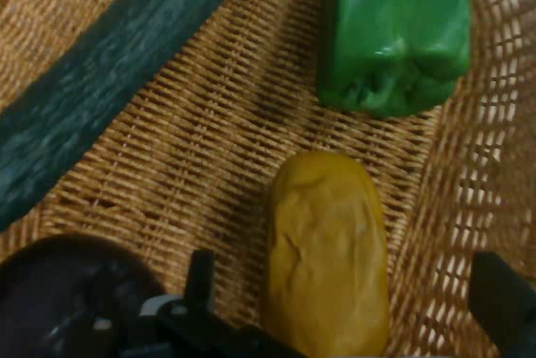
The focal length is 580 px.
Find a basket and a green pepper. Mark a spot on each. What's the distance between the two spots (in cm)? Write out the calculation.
Basket: at (172, 182), depth ≈ 28.6 cm
Green pepper: at (395, 52), depth ≈ 24.5 cm
Gap in the image plane ≈ 11.5 cm
Depth gap = 28.6 - 24.5 = 4.1 cm
Total distance = √(gap in the image plane² + depth gap²) = √(11.5² + 4.1²) = 12.2 cm
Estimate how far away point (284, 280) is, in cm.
22.2
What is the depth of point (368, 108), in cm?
27.2
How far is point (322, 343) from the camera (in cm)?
21.3
